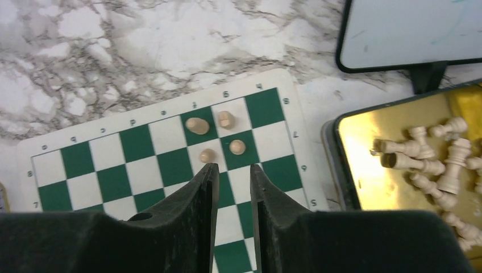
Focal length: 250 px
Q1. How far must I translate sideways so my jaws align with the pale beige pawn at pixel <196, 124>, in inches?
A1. 1.5 inches left

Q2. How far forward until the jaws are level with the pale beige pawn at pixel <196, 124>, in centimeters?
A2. ~8.2 centimeters

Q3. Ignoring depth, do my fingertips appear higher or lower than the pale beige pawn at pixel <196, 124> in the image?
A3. lower

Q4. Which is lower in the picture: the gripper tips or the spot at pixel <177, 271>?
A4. the spot at pixel <177, 271>

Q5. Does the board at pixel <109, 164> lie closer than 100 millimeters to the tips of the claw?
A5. no

